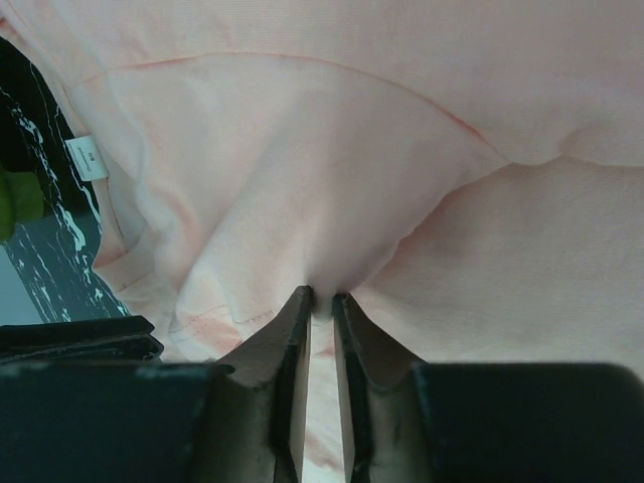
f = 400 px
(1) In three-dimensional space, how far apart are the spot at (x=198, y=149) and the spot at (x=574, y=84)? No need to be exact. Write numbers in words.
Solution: One hundred forty-eight millimetres
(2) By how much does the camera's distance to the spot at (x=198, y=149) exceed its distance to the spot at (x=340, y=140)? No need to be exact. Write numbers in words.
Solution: Forty-five millimetres
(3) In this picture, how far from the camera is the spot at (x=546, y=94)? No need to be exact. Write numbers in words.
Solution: Ninety-six millimetres
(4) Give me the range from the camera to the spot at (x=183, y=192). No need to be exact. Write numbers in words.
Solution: Two hundred one millimetres
